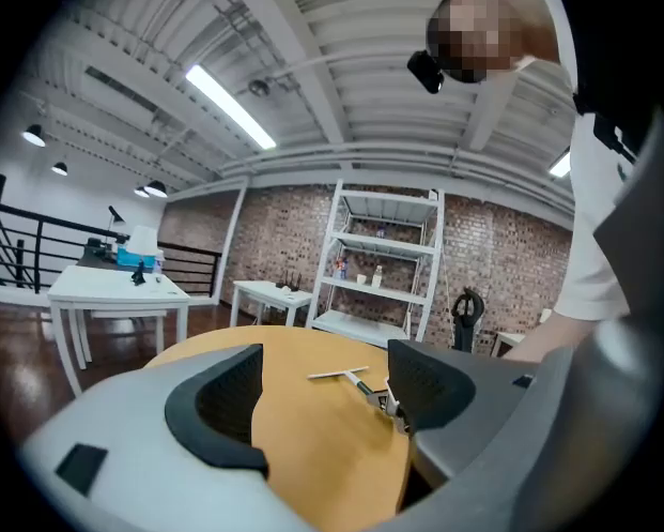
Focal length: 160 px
Input: In this photo, does the spot at pixel column 226, row 303 lie less than 1.6 meters from the point the shot was taken from?
Output: No.
Input: Checking: how far is the spot at pixel column 411, row 239 from my camera right now in m? Digits only.
Output: 1.85
Input: Is the camera more than 0.7 meters away from the spot at pixel column 345, row 197?
Output: Yes.
Input: Does the spot at pixel column 311, row 306 lie beyond 3 meters of the camera?
Output: No.
